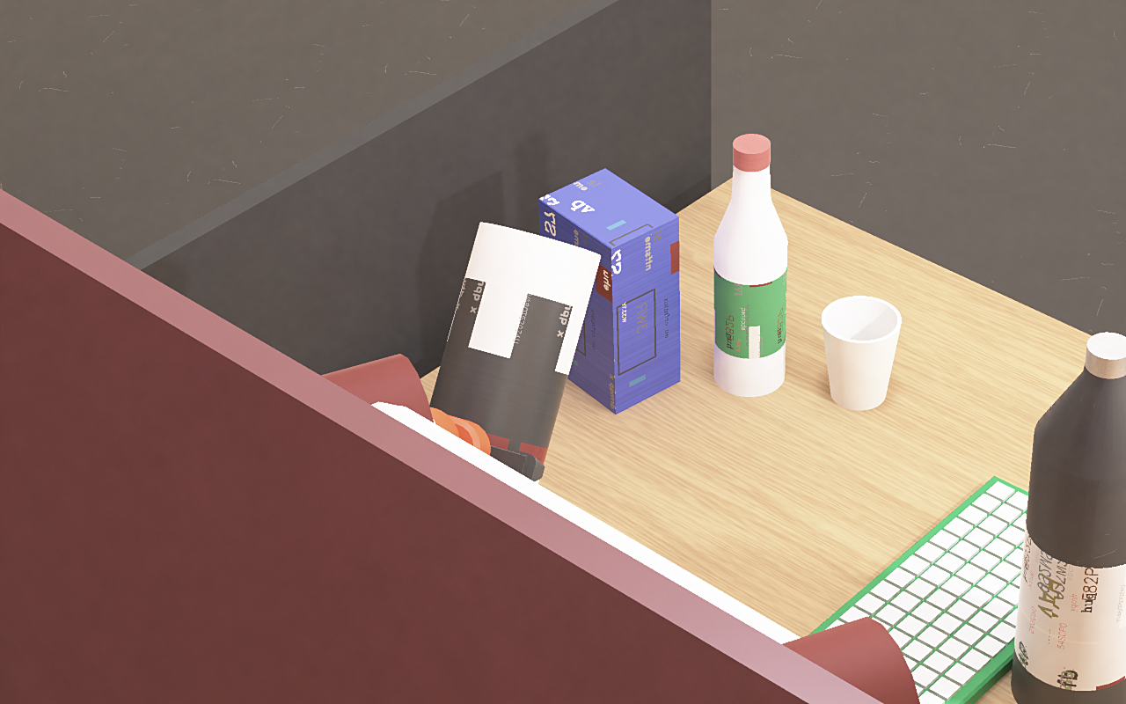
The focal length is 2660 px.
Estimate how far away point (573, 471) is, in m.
2.154
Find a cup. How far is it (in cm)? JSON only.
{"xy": [859, 349], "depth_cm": 215.7}
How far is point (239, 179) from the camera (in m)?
3.682
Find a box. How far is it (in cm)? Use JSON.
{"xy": [624, 289], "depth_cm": 214.3}
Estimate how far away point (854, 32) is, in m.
3.950
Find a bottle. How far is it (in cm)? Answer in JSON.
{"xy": [1077, 542], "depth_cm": 179.8}
